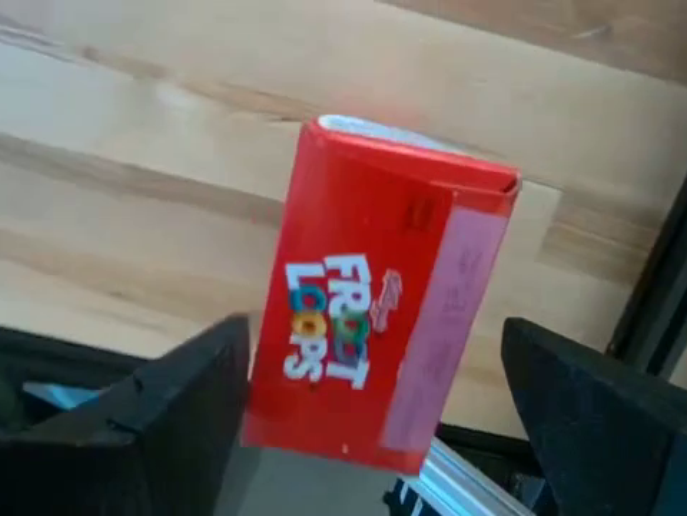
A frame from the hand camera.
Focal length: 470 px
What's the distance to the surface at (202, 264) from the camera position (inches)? 8.5 inches
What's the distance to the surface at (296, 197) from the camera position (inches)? 3.4 inches
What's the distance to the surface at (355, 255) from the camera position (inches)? 3.4 inches
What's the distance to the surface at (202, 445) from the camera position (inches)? 3.1 inches
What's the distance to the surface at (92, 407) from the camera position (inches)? 2.5 inches
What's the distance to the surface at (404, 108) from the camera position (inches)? 7.6 inches
